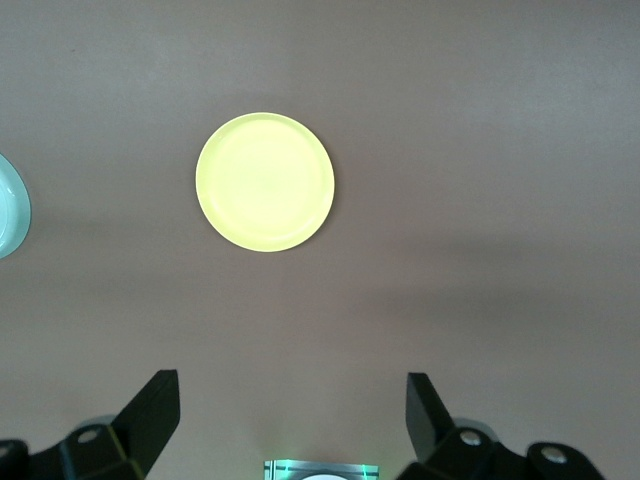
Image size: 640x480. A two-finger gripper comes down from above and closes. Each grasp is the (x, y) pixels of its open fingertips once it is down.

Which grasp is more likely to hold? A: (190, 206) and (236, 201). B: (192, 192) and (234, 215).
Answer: A

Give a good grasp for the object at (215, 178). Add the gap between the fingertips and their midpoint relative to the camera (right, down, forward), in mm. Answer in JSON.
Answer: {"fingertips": [[260, 263], [261, 212]], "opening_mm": 74, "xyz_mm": [-87, -4, 550]}

